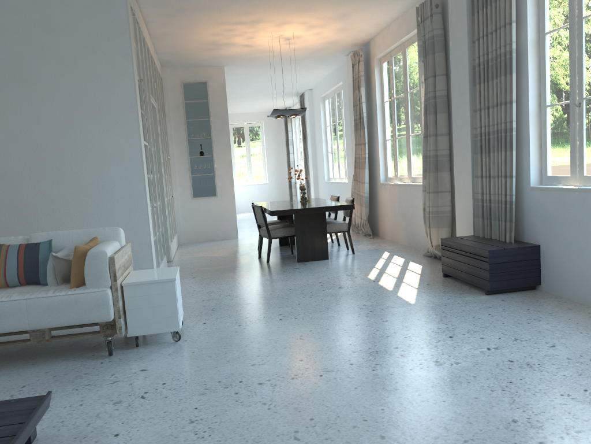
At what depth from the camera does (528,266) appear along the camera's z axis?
4510 millimetres

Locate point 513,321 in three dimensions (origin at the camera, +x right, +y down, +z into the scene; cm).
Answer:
(159, 68, 374)

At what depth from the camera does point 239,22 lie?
6874 mm

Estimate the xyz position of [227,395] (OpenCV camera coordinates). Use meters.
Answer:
(-0.37, 0.92, 2.82)

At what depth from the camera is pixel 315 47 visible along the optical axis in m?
8.52

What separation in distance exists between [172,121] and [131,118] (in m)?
4.61

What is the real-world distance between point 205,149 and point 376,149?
3.24 meters

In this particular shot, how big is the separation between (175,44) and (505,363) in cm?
667

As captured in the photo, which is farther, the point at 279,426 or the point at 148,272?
the point at 148,272

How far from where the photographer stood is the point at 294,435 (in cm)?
234

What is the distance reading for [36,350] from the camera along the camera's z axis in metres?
3.84

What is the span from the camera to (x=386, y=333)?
3.66 m

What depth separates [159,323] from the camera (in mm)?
3726

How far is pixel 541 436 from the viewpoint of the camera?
2187 millimetres

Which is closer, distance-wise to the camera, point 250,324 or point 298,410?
point 298,410

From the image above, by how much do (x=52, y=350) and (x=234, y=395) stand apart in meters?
1.78

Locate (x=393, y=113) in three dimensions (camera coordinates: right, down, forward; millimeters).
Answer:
(1510, -1770, 7898)

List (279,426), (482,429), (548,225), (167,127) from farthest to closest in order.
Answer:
1. (167,127)
2. (548,225)
3. (279,426)
4. (482,429)

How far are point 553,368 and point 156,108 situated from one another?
20.4 ft

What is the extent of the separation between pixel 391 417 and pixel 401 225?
5454mm

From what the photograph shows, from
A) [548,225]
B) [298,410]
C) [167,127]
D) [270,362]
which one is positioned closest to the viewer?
[298,410]

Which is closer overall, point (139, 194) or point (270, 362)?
point (270, 362)

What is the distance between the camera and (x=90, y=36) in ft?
16.0
